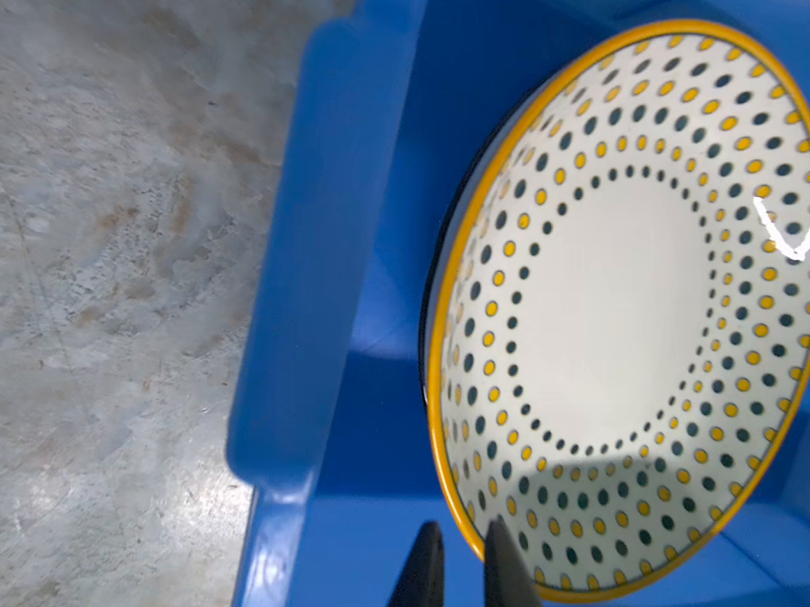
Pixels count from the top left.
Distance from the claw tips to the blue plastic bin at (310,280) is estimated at fifty-eight millimetres.
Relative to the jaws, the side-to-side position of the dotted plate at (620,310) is sixty-nine millimetres to the right.
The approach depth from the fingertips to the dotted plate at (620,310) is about one hundred eleven millimetres.
